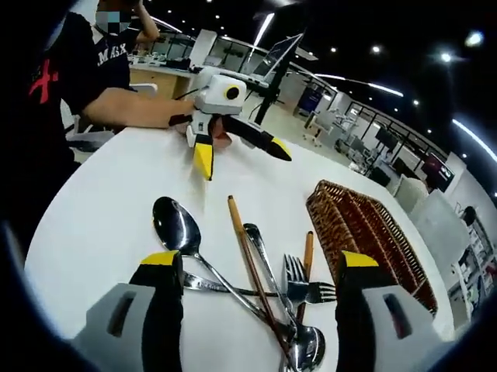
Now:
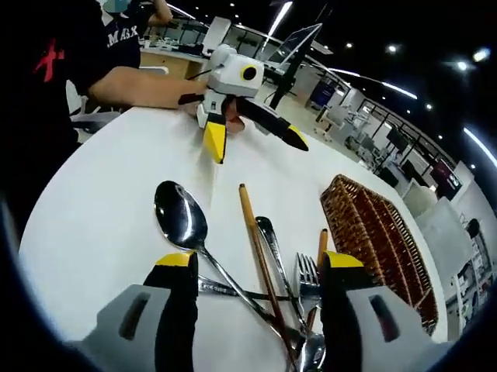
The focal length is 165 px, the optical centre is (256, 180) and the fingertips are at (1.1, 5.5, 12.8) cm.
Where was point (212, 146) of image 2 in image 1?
[201, 165]
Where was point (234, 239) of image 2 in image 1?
[225, 245]
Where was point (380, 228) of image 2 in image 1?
[366, 226]
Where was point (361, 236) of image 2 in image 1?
[344, 236]
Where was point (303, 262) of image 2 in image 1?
[290, 262]
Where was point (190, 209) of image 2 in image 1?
[184, 221]
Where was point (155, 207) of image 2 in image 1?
[154, 219]
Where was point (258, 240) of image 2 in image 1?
[246, 244]
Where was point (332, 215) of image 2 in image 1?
[318, 218]
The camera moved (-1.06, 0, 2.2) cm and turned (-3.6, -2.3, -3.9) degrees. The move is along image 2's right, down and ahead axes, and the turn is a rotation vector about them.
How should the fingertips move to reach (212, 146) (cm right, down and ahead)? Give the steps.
Same point in image 1: (201, 165)
Lens distortion: small
Without the rotation = (201, 165) rotated by (3.6, 2.3, 3.9) degrees = (209, 151)
Parallax in y = 151 - 146 = 5 px, too small to triangulate
Depth by eye ≈ 16.7 cm
Right of the camera ≈ -4.7 cm
Down from the camera ≈ -3.7 cm
From the fingertips = (right, down, depth) - fingertips = (-4.7, -3.7, 16.7) - (1.1, 5.5, 12.8) = (-5.8, -9.2, 3.9) cm
Is that point where the fingertips would close? no
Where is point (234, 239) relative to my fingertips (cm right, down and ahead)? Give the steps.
Same point in image 1: (225, 245)
Lens distortion: small
Without the rotation = (225, 245) rotated by (3.6, 2.3, 3.9) degrees = (229, 231)
Parallax in y = 231 - 239 = -8 px, too small to triangulate
Depth by eye ≈ 16.0 cm
Right of the camera ≈ -2.2 cm
Down from the camera ≈ 6.1 cm
From the fingertips = (right, down, depth) - fingertips = (-2.2, 6.1, 16.0) - (1.1, 5.5, 12.8) = (-3.3, 0.6, 3.2) cm
Is that point where the fingertips would close? no
